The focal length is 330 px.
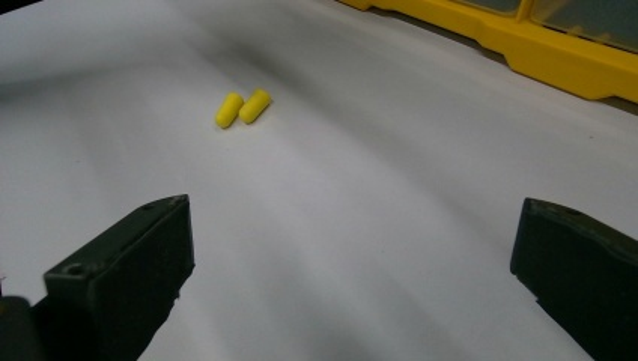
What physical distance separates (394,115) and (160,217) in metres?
0.16

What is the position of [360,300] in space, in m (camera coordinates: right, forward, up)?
(0.018, 0.137, -0.050)

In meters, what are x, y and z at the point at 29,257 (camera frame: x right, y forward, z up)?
(-0.153, 0.172, -0.041)

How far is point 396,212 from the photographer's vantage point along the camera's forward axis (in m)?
0.16

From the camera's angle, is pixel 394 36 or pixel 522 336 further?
pixel 394 36

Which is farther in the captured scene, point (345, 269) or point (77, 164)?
point (77, 164)

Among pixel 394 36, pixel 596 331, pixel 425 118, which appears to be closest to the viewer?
pixel 596 331

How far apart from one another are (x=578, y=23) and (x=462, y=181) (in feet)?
0.38

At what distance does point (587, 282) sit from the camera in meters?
0.07

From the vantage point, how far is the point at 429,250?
0.15m

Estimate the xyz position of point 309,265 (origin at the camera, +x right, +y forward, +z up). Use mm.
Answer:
(-4, 149, -39)

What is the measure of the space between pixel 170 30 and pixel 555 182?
34.4 centimetres

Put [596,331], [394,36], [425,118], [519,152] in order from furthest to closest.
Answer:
[394,36]
[425,118]
[519,152]
[596,331]

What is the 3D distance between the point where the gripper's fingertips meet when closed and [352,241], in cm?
4.8

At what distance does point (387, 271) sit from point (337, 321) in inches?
1.18

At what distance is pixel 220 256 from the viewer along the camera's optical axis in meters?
0.16

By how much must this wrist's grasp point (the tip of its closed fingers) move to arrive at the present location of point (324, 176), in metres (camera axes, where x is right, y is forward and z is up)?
(-0.006, 0.069, 0.009)

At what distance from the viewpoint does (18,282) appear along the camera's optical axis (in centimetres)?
16.4

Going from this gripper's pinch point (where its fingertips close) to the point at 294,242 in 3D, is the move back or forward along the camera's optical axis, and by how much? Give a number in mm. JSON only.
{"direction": "forward", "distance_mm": 45}

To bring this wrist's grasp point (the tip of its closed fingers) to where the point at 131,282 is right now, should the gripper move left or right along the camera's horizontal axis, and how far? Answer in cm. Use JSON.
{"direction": "left", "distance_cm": 4.6}

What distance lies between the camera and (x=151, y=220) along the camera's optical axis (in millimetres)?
74

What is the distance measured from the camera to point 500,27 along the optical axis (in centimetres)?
20.4

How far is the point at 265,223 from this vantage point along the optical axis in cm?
16.7

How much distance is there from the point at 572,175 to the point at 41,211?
0.29m

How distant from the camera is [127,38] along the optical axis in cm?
32.6

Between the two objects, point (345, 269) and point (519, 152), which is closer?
point (345, 269)

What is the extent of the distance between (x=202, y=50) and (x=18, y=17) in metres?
0.30
